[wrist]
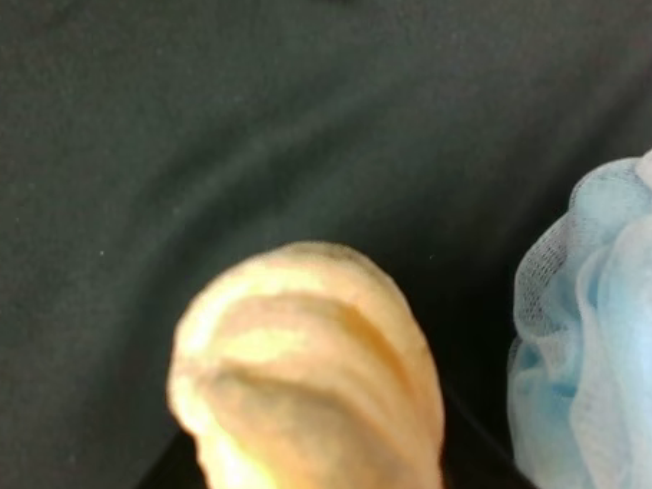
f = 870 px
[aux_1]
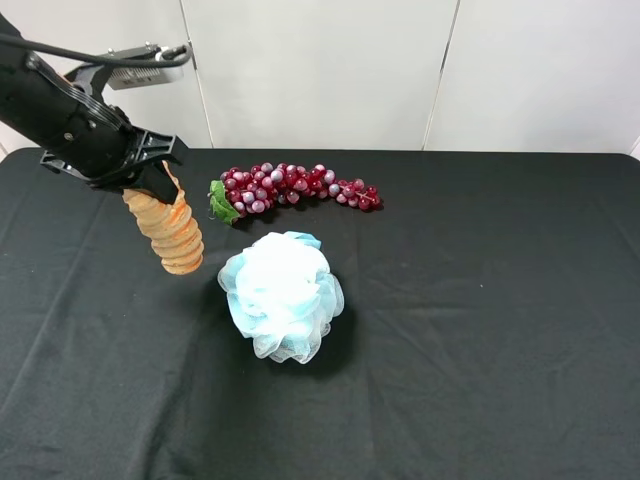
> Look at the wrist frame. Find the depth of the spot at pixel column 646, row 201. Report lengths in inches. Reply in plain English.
It's roughly 9.8 inches from the lens.
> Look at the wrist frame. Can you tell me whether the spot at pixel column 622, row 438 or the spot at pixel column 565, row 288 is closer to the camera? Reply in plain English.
the spot at pixel column 622, row 438
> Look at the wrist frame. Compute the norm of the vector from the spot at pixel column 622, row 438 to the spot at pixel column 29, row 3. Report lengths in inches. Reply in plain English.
Straight line: 7.6 inches.
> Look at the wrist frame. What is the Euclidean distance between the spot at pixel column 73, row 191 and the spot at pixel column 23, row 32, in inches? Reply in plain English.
Estimated: 1.8 inches.
